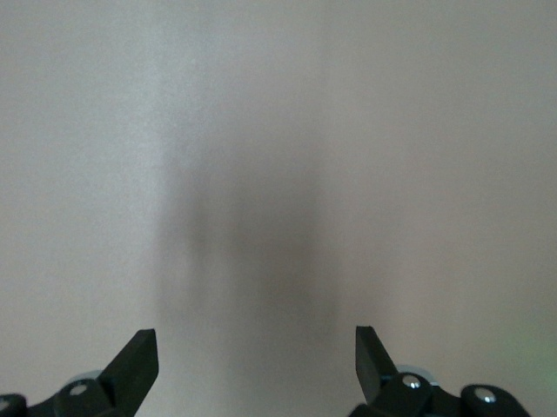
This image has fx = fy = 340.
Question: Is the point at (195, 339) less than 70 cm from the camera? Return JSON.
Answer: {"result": true}

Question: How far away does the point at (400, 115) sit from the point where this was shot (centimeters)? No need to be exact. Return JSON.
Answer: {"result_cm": 32}

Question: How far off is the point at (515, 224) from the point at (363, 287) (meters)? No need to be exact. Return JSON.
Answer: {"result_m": 0.19}

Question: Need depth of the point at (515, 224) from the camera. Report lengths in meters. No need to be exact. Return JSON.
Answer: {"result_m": 0.36}

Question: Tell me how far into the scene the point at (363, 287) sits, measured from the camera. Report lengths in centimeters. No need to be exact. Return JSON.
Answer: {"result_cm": 33}

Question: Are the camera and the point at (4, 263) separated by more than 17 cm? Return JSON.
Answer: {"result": true}

